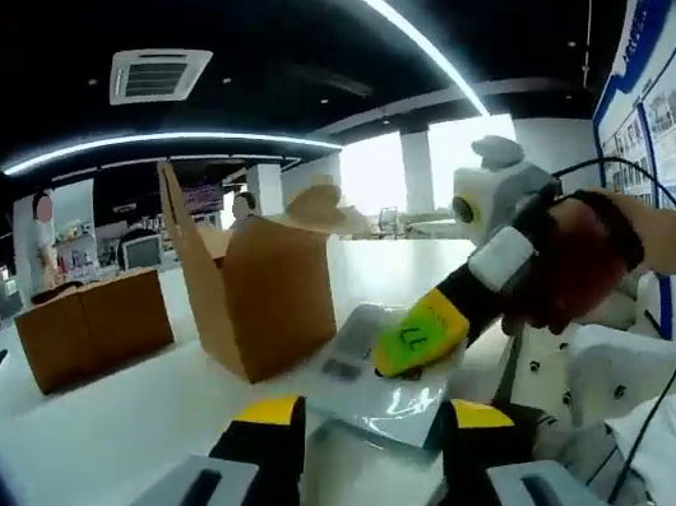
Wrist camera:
Depth order question: does the opened paper box at (258,288) come after the spot at pixel (403,166) going away from the camera? Answer in JSON.
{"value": false}

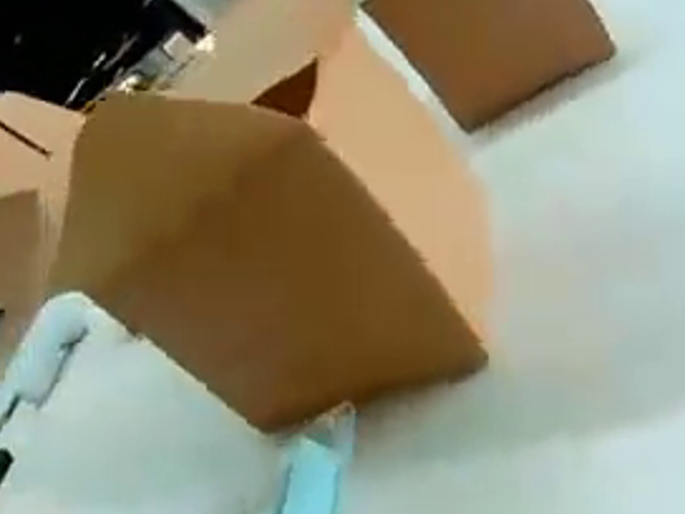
Depth order question: does the spot at pixel (338,243) come after the spot at pixel (192,467) going away from the camera? Answer in JSON.
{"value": false}

